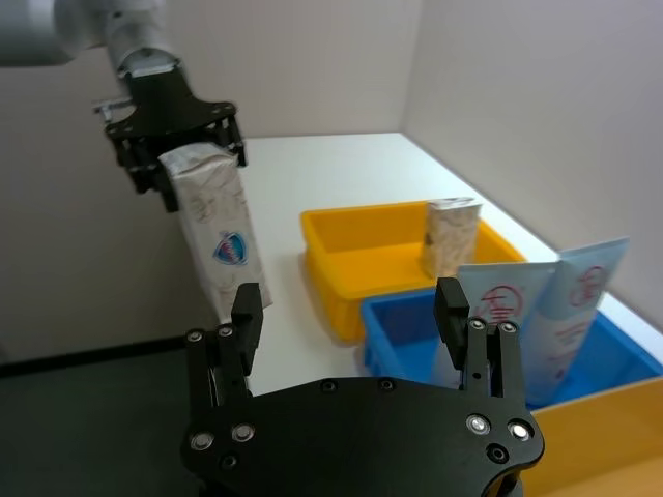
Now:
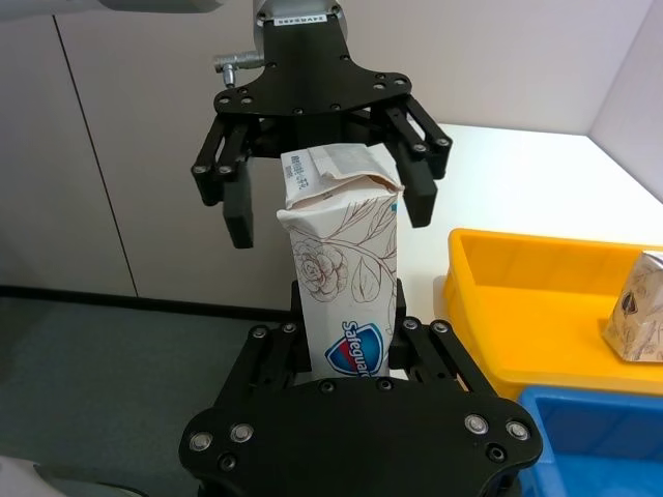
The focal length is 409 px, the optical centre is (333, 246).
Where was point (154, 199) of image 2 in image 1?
[7, 249]
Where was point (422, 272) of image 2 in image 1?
[287, 253]
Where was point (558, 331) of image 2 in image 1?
[392, 272]
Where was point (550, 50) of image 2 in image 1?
[357, 68]
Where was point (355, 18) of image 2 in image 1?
[191, 52]
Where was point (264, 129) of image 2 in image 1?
[145, 147]
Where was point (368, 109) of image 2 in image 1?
[212, 126]
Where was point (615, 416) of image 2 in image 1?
[421, 305]
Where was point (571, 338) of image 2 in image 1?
[400, 274]
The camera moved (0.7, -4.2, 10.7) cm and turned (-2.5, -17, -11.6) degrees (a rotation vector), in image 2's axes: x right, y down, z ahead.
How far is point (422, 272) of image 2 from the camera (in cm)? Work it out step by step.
In image 1: (287, 253)
Lens distortion: small
Corrected for the turn = (287, 253) rotated by (2.5, 17, 11.6) degrees = (410, 238)
Disparity in y = 238 − 272 = -34 px
Pixels from centre = 238 − 246 = -8 px
Depth = (focal length × move down − pixels from centre × move ahead) ÷ disparity = (409 × (-4.2) − (-8) × 10.7) ÷ (-34) = (-1717.8 − (-85.6)) ÷ (-34) = -1632.2 ÷ (-34) = 48.0 cm
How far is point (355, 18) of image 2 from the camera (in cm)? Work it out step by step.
In image 1: (191, 52)
Lens distortion: small
Corrected for the turn = (191, 52) rotated by (2.5, 17, 11.6) degrees = (357, 26)
Disparity in y = 26 − 18 = 8 px, too small to triangulate
Depth ≈ 72.8 cm
